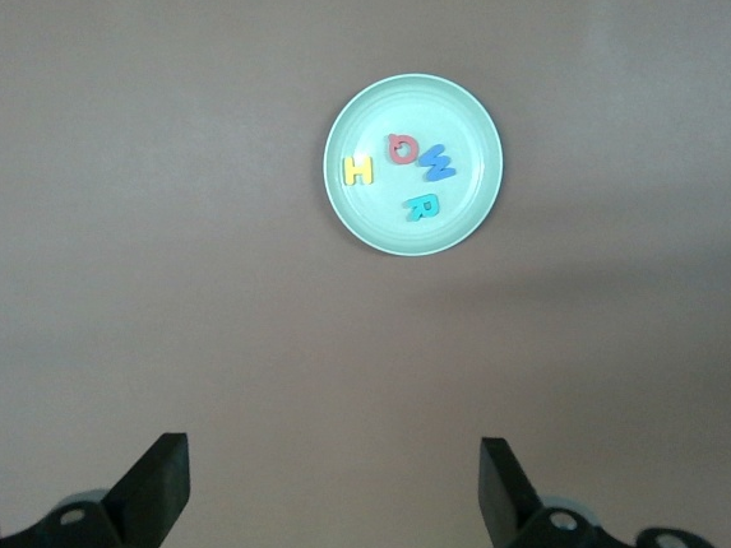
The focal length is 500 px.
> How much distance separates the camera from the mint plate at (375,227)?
I'd say 58.2 cm.
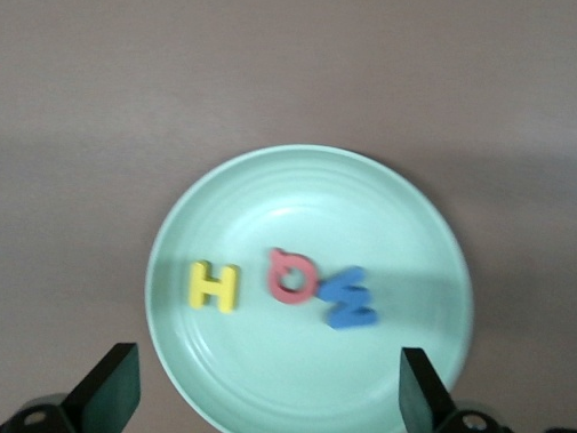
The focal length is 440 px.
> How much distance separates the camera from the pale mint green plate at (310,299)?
I'd say 29.4 cm.
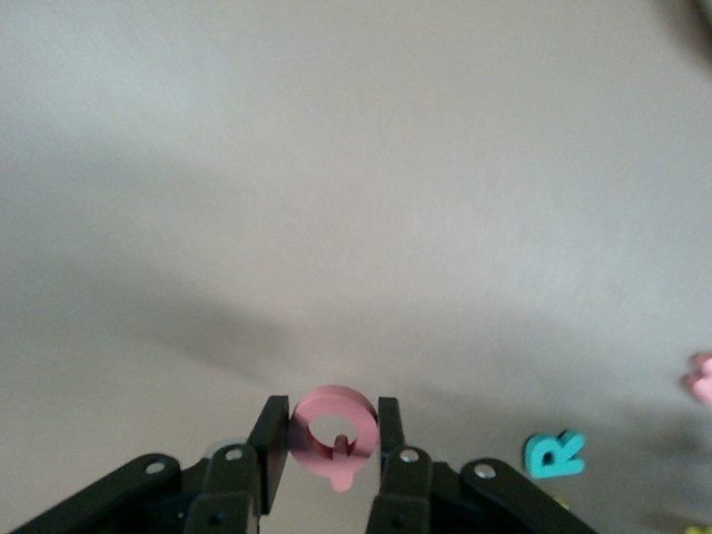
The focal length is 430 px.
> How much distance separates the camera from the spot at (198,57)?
I'd say 22.1 cm.
